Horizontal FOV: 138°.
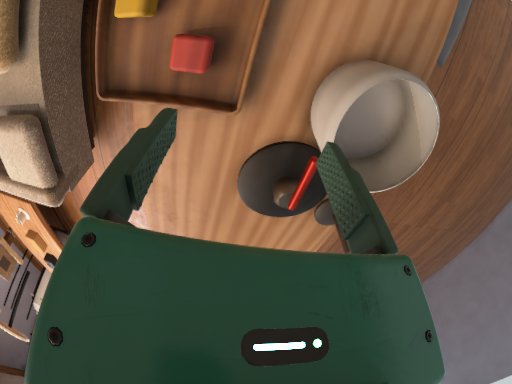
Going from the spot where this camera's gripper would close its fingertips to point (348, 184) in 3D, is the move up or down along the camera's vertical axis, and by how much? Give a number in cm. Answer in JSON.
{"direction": "down", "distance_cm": 3.3}

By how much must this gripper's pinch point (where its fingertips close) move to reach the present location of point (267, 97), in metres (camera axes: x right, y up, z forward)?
(0.022, 0.121, 0.191)

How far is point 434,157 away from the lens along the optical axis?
4.458 ft

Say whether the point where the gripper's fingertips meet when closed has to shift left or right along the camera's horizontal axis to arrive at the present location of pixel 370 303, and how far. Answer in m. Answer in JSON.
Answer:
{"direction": "right", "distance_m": 0.033}

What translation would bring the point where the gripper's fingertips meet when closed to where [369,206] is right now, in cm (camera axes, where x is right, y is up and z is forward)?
(6.0, -4.5, -4.4)

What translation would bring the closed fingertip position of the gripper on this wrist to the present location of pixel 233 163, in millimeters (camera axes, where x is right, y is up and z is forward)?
(-43, 20, 282)

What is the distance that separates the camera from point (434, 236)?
2285 millimetres

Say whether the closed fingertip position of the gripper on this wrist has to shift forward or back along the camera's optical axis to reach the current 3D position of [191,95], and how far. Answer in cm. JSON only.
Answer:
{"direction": "forward", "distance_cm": 17.6}

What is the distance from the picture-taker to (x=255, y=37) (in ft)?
0.775

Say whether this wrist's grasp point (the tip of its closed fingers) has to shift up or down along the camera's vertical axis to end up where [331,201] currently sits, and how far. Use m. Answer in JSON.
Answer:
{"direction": "down", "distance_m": 0.043}

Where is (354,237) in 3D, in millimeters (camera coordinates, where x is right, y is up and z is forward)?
(52, -24, 103)

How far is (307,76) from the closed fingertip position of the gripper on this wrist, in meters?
0.240

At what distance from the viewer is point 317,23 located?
243 millimetres

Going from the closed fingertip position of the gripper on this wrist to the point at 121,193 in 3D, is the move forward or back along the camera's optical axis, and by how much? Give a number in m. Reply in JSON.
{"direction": "back", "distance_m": 0.068}

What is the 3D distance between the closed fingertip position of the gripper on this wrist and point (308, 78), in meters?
0.241

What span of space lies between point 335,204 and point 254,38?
0.826 feet

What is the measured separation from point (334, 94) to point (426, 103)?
18.0 cm

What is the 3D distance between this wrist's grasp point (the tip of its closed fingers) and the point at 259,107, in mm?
230

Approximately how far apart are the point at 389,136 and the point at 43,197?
4.694 feet

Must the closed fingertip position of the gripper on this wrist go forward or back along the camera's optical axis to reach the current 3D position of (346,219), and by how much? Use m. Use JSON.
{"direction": "back", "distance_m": 0.034}
